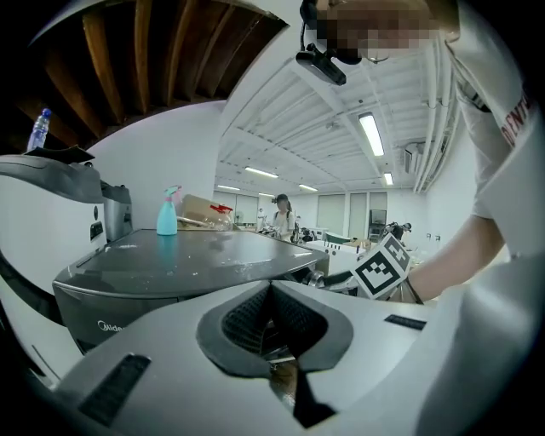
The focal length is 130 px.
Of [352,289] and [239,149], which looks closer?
[352,289]

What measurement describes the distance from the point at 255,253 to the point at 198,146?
67.22 inches

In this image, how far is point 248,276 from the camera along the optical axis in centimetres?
20.3

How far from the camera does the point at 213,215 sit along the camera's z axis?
3.066 ft

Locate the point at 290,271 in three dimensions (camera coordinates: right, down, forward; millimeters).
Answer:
(40, 104, 240)

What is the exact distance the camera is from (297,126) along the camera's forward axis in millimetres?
2097

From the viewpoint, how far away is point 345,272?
0.274m

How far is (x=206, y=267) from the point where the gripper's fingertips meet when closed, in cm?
16.6

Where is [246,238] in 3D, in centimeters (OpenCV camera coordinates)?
(-10.5, 8.8, 55.9)

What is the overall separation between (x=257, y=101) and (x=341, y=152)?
7.518ft

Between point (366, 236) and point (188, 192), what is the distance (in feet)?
18.996

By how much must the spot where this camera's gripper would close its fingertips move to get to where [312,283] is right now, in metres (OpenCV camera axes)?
(0.089, 0.099, 0.165)

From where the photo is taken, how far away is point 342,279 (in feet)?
0.899

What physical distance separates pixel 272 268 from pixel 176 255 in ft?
0.703

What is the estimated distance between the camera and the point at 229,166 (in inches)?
166.28

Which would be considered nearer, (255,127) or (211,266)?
(211,266)

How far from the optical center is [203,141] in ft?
4.712

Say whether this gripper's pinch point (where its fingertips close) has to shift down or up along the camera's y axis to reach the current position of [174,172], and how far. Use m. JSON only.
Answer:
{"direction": "up", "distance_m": 0.579}

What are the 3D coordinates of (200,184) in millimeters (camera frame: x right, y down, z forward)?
(-909, -442, 1531)

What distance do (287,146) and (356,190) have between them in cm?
360.2

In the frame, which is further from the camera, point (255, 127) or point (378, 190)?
point (378, 190)

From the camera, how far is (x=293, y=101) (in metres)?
1.503

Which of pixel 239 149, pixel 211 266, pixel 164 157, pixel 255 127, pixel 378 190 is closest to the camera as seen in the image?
pixel 211 266

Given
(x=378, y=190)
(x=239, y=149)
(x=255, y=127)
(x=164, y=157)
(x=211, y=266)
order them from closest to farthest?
(x=211, y=266) < (x=164, y=157) < (x=255, y=127) < (x=239, y=149) < (x=378, y=190)

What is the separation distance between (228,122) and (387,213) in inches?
231.56

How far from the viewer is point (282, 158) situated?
11.498 ft

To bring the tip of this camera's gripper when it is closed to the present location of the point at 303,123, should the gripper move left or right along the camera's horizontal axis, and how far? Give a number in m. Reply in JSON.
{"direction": "right", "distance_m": 0.594}
